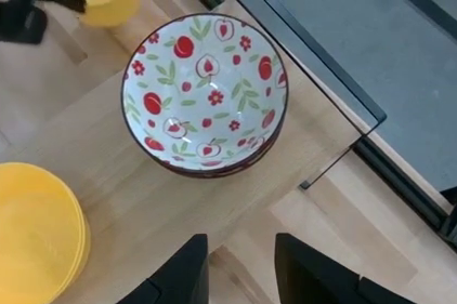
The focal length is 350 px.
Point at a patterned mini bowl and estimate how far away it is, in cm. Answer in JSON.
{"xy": [204, 86], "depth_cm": 29.7}
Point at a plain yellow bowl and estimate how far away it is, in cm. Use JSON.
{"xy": [7, 248], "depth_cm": 29.5}
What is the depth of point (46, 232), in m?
0.299
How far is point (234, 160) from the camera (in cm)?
24.5
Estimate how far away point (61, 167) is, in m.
0.328
